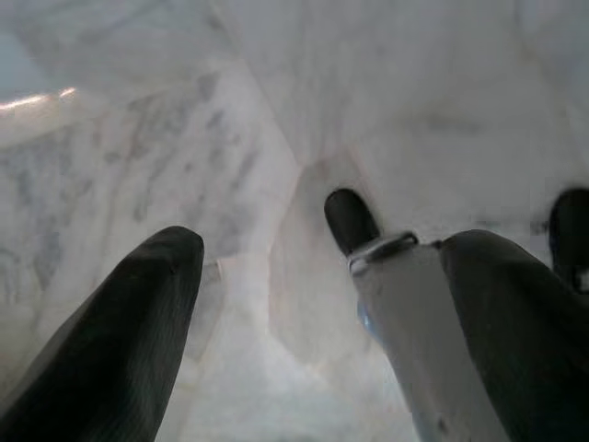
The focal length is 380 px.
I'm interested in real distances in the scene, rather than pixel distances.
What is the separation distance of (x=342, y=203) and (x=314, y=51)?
257 mm

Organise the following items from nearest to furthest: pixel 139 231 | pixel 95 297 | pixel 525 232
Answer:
pixel 95 297, pixel 525 232, pixel 139 231

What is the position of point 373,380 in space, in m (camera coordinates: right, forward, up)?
(0.133, 0.633, -0.279)

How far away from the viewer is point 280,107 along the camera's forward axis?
62.2 centimetres

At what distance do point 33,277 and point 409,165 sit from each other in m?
0.73

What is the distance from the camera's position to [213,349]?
66.4 centimetres

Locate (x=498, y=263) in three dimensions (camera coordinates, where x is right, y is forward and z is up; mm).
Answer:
(43, 77, -10)

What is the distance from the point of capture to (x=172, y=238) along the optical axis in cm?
9.0

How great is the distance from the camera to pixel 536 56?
56.9cm

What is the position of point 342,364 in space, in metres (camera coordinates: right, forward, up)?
(0.081, 0.637, -0.251)

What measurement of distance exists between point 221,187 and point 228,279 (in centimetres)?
16.2

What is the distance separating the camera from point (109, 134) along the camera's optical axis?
668 millimetres

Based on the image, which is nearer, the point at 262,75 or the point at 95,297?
the point at 95,297

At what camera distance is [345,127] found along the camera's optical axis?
0.61 m

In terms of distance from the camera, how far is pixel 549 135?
0.57 metres

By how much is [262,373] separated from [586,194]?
59.6 centimetres

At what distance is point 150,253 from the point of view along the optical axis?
7.9cm

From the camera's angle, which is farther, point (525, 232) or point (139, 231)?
point (139, 231)

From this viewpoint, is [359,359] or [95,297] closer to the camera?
[95,297]

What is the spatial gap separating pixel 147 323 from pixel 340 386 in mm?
645

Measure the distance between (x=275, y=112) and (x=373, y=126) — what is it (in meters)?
0.16

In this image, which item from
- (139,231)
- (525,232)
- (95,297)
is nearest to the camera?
(95,297)

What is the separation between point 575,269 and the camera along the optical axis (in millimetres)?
518
